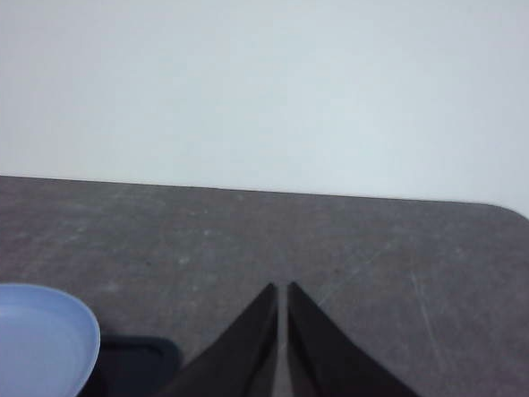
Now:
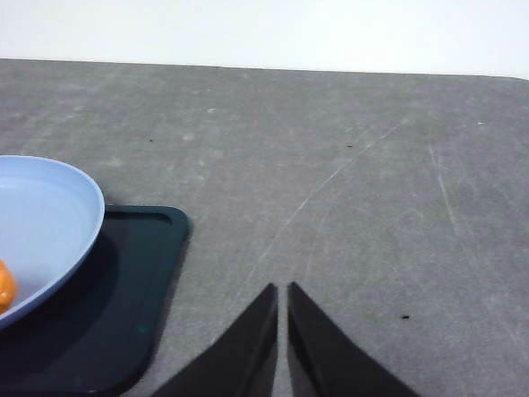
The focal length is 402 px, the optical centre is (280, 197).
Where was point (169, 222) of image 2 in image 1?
[160, 355]
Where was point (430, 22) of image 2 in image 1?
[407, 156]
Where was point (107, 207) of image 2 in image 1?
[101, 337]
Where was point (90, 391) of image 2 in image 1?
out of view
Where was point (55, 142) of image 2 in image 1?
[56, 264]
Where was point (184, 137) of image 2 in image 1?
[180, 260]
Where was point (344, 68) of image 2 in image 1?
[331, 192]
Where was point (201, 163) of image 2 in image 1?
[195, 288]
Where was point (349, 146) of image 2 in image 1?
[336, 271]
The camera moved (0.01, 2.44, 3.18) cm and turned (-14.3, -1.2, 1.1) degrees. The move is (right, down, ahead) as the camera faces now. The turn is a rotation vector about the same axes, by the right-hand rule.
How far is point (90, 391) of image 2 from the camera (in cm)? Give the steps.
Same point in image 1: out of view, so can't triangulate
Depth by eye: about 20.9 cm
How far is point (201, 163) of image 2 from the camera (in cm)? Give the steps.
Same point in image 1: (195, 288)
Lens distortion: small
With the camera's turn undone = (195, 288) rotated by (14.3, 1.2, -1.1) degrees = (207, 187)
Parallax in y = 187 - 163 = 24 px
Pixels from centre = 187 - 197 = -10 px
Depth = (focal length * move down - pixels from centre * move ahead) / parallax = (402 * 2.44 - (-10) * 3.18) / 24 = (980.88 - (-31.8)) / 24 = 1012.68 / 24 = 42.2 cm
